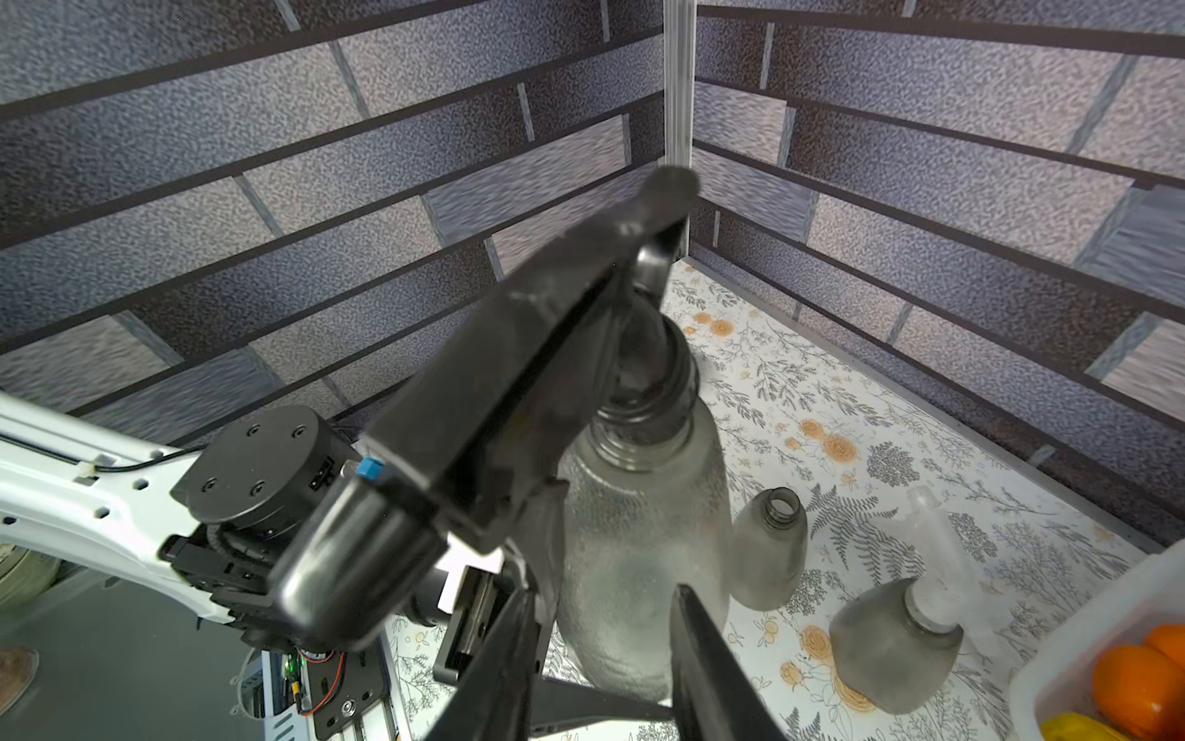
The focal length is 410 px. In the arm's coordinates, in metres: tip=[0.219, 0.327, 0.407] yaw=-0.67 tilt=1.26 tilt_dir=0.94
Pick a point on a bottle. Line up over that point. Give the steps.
Bottle: pixel (767, 554)
Where the gripper would land: (629, 710)
Offset right in the picture ~ 0.120 m
Offset up in the picture ~ 0.129 m
Picture right, in the arm's axes = (cos(yaw), sin(yaw)) = (cos(-0.67), sin(-0.67)) = (0.784, -0.621)
Picture up, in the arm's axes = (-sin(yaw), cos(yaw)) = (0.621, 0.784)
Move = offset right * picture right + offset up * picture up = 0.120 * (0.784, -0.621) + 0.129 * (0.621, 0.784) = (0.174, 0.027) m
Goal = tip + move = (0.219, 0.327) + (0.174, 0.027) = (0.393, 0.354) m
Length of the move = sqrt(0.174**2 + 0.027**2) = 0.176 m
Already lined up (within 0.02 m)? 0.176 >= 0.02, so no
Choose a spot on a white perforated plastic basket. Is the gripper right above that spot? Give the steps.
White perforated plastic basket: pixel (1071, 641)
Where the gripper would land: (629, 710)
Offset right in the picture ~ 0.328 m
Offset up in the picture ~ 0.063 m
Picture right, in the arm's axes = (cos(yaw), sin(yaw)) = (cos(-0.67), sin(-0.67)) = (0.784, -0.621)
Picture up, in the arm's axes = (-sin(yaw), cos(yaw)) = (0.621, 0.784)
Move = offset right * picture right + offset up * picture up = 0.328 * (0.784, -0.621) + 0.063 * (0.621, 0.784) = (0.296, -0.154) m
Goal = tip + move = (0.219, 0.327) + (0.296, -0.154) = (0.515, 0.173) m
Length of the move = sqrt(0.296**2 + (-0.154)**2) = 0.334 m
Lined up (within 0.02 m)? 0.334 >= 0.02, so no
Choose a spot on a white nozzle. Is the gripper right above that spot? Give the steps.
White nozzle: pixel (948, 595)
Where the gripper would land: (629, 710)
Offset right in the picture ~ 0.210 m
Offset up in the picture ~ 0.070 m
Picture right, in the arm's axes = (cos(yaw), sin(yaw)) = (cos(-0.67), sin(-0.67)) = (0.784, -0.621)
Picture up, in the arm's axes = (-sin(yaw), cos(yaw)) = (0.621, 0.784)
Move = offset right * picture right + offset up * picture up = 0.210 * (0.784, -0.621) + 0.070 * (0.621, 0.784) = (0.208, -0.076) m
Goal = tip + move = (0.219, 0.327) + (0.208, -0.076) = (0.427, 0.251) m
Length of the move = sqrt(0.208**2 + (-0.076)**2) = 0.221 m
Lined up (within 0.02 m)? 0.221 >= 0.02, so no
